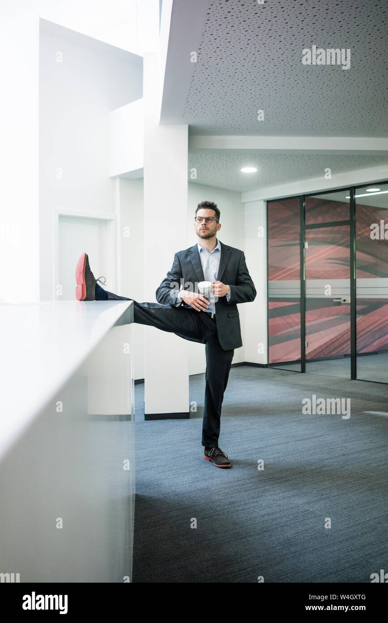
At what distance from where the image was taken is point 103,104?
200 inches

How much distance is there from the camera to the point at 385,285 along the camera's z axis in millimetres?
5000

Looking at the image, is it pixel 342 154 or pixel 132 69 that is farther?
pixel 132 69

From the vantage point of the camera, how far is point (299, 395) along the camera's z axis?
452 centimetres

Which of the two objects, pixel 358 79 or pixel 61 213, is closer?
pixel 358 79

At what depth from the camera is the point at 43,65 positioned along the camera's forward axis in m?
4.51

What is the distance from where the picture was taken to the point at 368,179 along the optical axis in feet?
16.4

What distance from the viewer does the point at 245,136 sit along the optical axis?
3984 millimetres

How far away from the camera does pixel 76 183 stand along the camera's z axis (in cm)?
480

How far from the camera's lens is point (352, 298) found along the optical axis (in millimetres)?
5305

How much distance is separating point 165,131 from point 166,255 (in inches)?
40.9

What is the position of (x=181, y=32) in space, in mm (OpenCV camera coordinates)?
(-70, -1500, 2312)

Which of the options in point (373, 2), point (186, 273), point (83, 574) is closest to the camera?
point (83, 574)

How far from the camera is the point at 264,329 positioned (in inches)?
245

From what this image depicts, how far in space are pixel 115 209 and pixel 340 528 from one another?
4.23m

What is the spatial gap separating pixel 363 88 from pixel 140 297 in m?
3.30

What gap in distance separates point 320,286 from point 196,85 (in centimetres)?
341

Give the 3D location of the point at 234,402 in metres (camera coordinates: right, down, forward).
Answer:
(0.39, 0.89, 4.21)

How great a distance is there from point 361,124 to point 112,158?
2770mm

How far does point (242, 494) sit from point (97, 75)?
4.87 meters

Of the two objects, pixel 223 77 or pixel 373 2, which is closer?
pixel 373 2

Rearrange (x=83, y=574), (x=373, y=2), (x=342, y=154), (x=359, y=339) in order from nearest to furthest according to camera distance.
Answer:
1. (x=83, y=574)
2. (x=373, y=2)
3. (x=342, y=154)
4. (x=359, y=339)

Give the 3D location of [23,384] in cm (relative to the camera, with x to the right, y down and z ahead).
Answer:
(-9, 4, 22)
